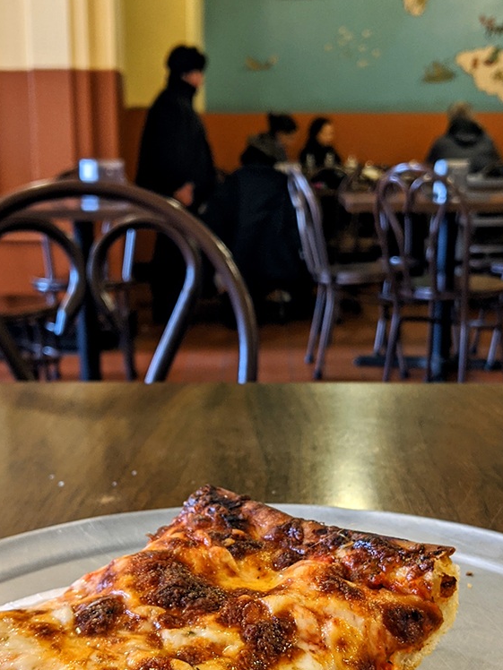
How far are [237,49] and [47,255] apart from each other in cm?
400

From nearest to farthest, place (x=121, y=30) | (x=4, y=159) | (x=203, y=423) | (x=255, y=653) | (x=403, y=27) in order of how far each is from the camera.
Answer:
(x=255, y=653)
(x=203, y=423)
(x=4, y=159)
(x=121, y=30)
(x=403, y=27)

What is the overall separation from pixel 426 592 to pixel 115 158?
4.74 meters

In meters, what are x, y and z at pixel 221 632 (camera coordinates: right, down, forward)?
(-0.01, 0.13, 0.37)

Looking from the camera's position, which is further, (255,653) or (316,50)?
(316,50)

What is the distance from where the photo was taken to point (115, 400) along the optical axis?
101 centimetres

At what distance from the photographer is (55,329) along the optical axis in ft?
9.41

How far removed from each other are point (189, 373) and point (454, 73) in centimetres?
477

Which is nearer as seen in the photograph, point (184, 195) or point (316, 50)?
point (184, 195)

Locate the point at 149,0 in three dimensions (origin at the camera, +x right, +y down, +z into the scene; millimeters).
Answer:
(-759, -2484, 6591)

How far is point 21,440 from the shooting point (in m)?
0.86

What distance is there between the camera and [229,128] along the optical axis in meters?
7.79

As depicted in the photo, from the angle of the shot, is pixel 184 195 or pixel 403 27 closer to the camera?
pixel 184 195

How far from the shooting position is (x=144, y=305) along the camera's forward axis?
644cm

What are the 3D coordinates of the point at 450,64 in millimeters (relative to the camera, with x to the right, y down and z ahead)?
(1742, -2377, 7858)

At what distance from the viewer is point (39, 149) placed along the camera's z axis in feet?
15.9

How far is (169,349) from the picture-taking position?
144 cm

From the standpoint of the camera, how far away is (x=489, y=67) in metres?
7.84

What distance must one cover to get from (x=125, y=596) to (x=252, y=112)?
25.4 ft

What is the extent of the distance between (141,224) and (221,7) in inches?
256

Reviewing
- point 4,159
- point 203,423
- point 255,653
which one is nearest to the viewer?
point 255,653

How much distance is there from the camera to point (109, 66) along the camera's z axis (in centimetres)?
491

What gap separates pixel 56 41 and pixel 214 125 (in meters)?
3.18
